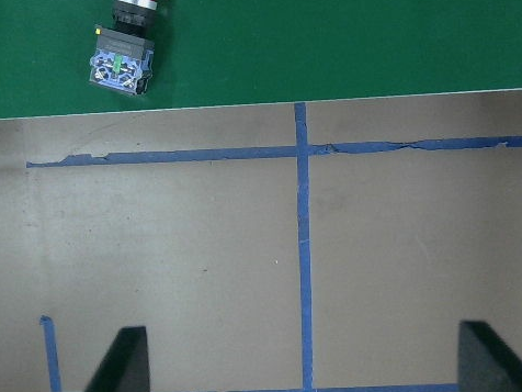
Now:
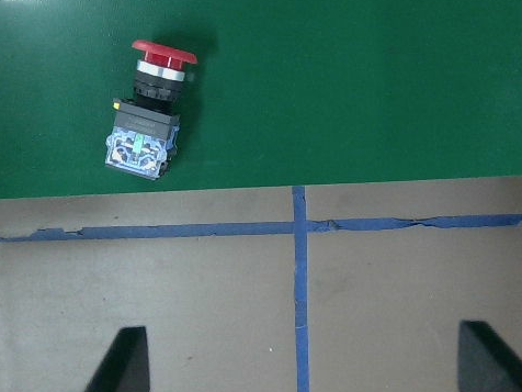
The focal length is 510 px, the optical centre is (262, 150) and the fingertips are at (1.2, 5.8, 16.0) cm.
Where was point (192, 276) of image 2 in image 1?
[206, 195]
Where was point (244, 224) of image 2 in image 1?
[252, 149]
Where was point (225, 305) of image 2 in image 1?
[236, 222]
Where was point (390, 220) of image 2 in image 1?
[383, 143]
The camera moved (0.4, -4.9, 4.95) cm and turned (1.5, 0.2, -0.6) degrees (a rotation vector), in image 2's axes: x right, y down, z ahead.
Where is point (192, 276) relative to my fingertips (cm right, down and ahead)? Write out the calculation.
Same point in image 1: (206, 195)
Lens distortion: small
With the camera's turn undone = (206, 195) rotated by (-1.5, -0.2, 0.6) degrees = (204, 208)
Shift in y = 208 - 276 = -68 px
Pixels from centre = 208 - 150 = 58 px
Depth = (focal length × move down - pixels from centre × move ahead) / shift = (510 × (-4.9) - 58 × 4.95) / (-68) = (-2499 - 287.1) / (-68) = -2786.1 / (-68) = 41.0 cm
Right of the camera = (x - centre x) × depth / focal length = (192 - 262) × 41.0 / 510 = -5.6 cm
Down from the camera = (y - centre y) × depth / focal length = (276 - 150) × 41.0 / 510 = 10.1 cm
From the fingertips = (right, down, depth) - fingertips = (-5.6, 10.1, 41.0) - (1.2, 5.8, 16.0) = (-6.8, 4.3, 25.0) cm
Between the fingers? no
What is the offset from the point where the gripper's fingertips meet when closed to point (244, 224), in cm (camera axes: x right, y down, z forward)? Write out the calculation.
Same point in image 1: (252, 149)
Lens distortion: small
With the camera's turn undone = (252, 149) rotated by (-1.5, -0.2, 0.6) degrees = (250, 162)
Shift in y = 162 - 224 = -62 px
Pixels from centre = 162 - 150 = 12 px
Depth = (focal length × move down - pixels from centre × move ahead) / shift = (510 × (-4.9) - 12 × 4.95) / (-62) = (-2499 - 59.4) / (-62) = -2558.4 / (-62) = 41.3 cm
Right of the camera = (x - centre x) × depth / focal length = (244 - 262) × 41.3 / 510 = -1.5 cm
Down from the camera = (y - centre y) × depth / focal length = (224 - 150) × 41.3 / 510 = 6.0 cm
From the fingertips = (right, down, depth) - fingertips = (-1.5, 6.0, 41.3) - (1.2, 5.8, 16.0) = (-2.7, 0.2, 25.3) cm
Between the fingers? no
